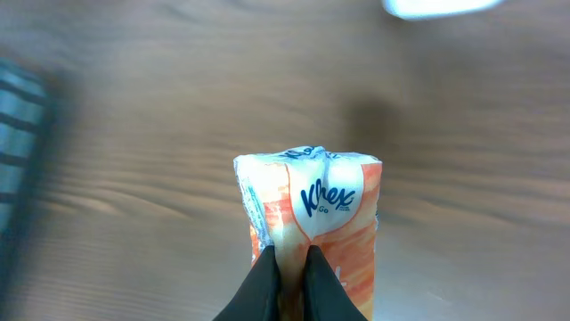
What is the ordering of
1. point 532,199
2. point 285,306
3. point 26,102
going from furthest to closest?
point 26,102
point 532,199
point 285,306

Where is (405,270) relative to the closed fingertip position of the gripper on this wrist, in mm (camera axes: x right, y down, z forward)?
(90, 49, 122)

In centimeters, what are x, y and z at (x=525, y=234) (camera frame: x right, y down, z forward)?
(16.9, 5.2, 20.4)

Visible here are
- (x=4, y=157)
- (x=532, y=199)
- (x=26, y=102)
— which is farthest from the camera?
(x=26, y=102)

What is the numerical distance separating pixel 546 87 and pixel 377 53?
0.134 meters

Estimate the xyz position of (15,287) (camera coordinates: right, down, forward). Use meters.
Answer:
(-0.289, 0.134, 0.305)

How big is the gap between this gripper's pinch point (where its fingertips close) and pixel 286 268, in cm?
1.4

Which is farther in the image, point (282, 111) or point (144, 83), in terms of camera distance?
point (144, 83)

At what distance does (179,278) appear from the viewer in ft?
0.858

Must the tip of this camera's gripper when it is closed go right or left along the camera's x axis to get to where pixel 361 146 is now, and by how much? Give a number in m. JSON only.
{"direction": "right", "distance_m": 0.064}

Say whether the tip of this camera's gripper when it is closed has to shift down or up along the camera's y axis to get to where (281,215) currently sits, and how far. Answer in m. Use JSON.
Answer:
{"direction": "up", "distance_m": 0.018}

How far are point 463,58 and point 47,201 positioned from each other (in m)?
0.447

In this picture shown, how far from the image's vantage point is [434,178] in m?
0.228

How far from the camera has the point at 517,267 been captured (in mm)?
201

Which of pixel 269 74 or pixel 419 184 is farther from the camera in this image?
pixel 269 74

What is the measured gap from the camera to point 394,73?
10.12 inches

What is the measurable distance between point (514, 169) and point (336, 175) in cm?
19.9

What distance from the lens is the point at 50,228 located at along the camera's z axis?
31.2 cm

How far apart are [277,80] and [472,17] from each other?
0.598ft

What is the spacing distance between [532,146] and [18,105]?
459 millimetres

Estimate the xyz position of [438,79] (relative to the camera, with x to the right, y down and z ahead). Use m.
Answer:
(0.129, -0.069, 0.246)

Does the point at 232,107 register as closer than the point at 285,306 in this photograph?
No

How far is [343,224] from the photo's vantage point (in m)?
0.095

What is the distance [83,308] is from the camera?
279 millimetres

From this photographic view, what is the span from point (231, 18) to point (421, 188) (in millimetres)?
263

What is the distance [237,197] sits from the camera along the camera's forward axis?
0.874 feet

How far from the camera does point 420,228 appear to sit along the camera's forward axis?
8.74 inches
